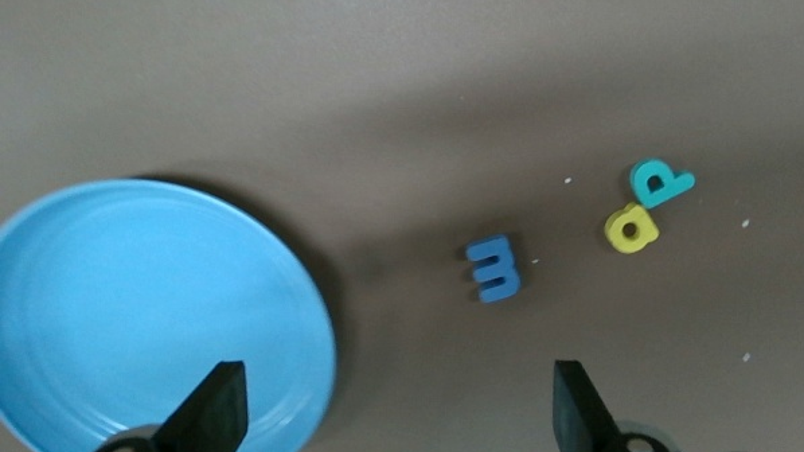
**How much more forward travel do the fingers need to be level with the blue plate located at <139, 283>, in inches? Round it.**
Roughly 5 inches ahead of the tips.

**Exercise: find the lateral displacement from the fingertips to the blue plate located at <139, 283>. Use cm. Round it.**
16 centimeters to the left, more or less.

